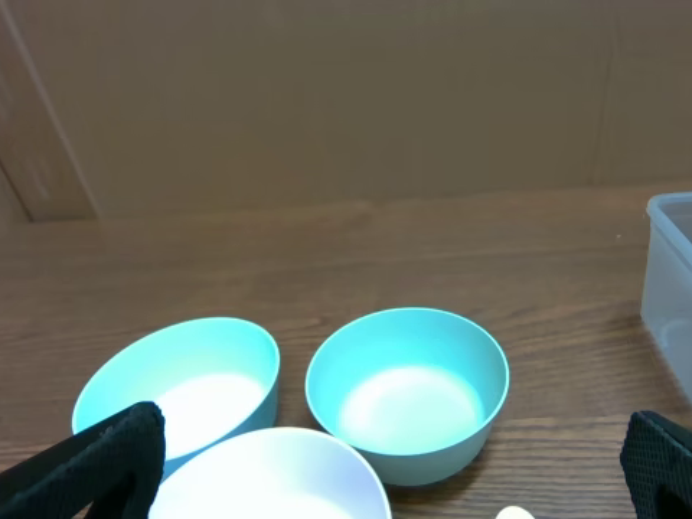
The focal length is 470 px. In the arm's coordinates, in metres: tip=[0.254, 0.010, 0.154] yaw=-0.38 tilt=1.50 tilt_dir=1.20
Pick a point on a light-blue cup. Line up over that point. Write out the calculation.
Light-blue cup: pixel (407, 374)
Spot straight below the gripper: below the picture
Gap right in the picture ≈ -0.004 m
Gap up in the picture ≈ 0.180 m
Picture right, in the arm's axes = (cos(yaw), sin(yaw)) = (cos(-0.38), sin(-0.38)) = (0.929, -0.371)
Picture up, in the arm's axes = (-sin(yaw), cos(yaw)) = (0.371, 0.929)
Move = gap right · picture right + gap up · picture up = -0.004 · (0.929, -0.371) + 0.180 · (0.371, 0.929) = (0.063, 0.169) m
Target = tip + move = (0.254, 0.010) + (0.063, 0.169) = (0.317, 0.179) m
Length of the move = √(0.063² + 0.169²) = 0.180 m
Lined up to begin with (within 0.02 m)? 0.180 ≥ 0.02, so no
